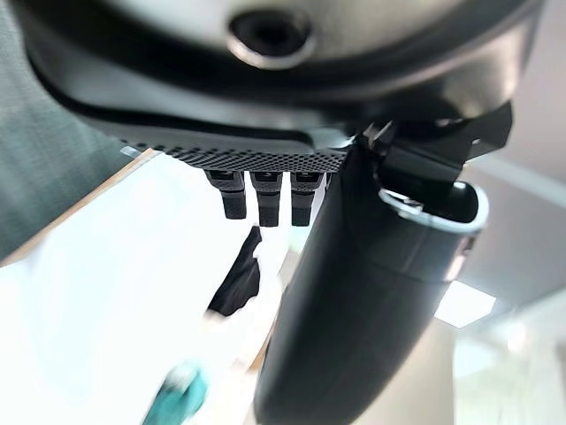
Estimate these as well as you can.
Question: please estimate depth for the point at (488, 69)
(Unit: m)
Answer: The point at (488, 69) sits about 0.050 m away.

Question: What is the distance between the point at (160, 132) and the point at (373, 190), measured point to point? (Unit: m)
Answer: It comes to 0.050 m.

Question: Distance between the point at (488, 69) and the point at (413, 109) please
(Unit: m)
Answer: About 0.014 m, straight-line.

Question: what depth is the point at (413, 109) at
(Unit: m)
Answer: I'd say 0.056 m.

Question: Guess how far the point at (457, 268) is from the lens. (Unit: m)
Answer: Roughly 0.060 m from the viewpoint.

Question: Order the point at (18, 41) and the point at (373, 190) by distance to the camera: which is closest?
Answer: The point at (373, 190) is the nearer one.

Question: Looking at this photo, what's the depth of the point at (160, 132)? (Unit: m)
Answer: 0.061 m.

Question: Estimate the distance that separates the point at (18, 41) and the point at (457, 268). (Unit: m)
Answer: Straight line: 0.939 m.

